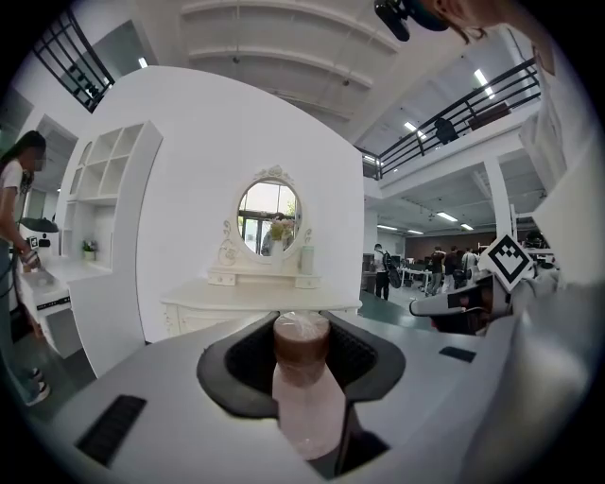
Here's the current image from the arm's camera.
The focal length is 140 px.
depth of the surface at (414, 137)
~2.36 meters
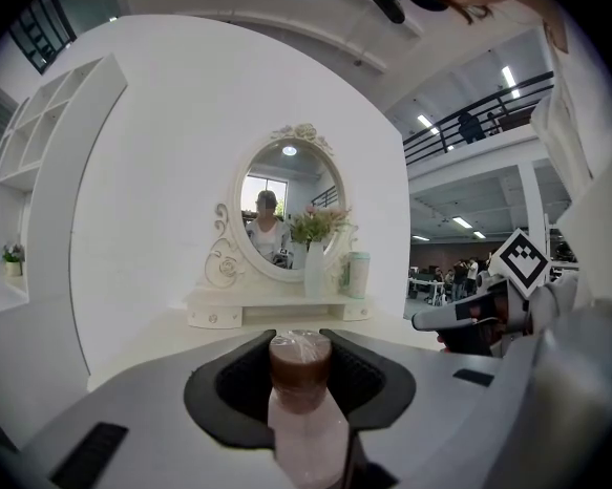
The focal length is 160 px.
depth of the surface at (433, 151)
~2.45 meters
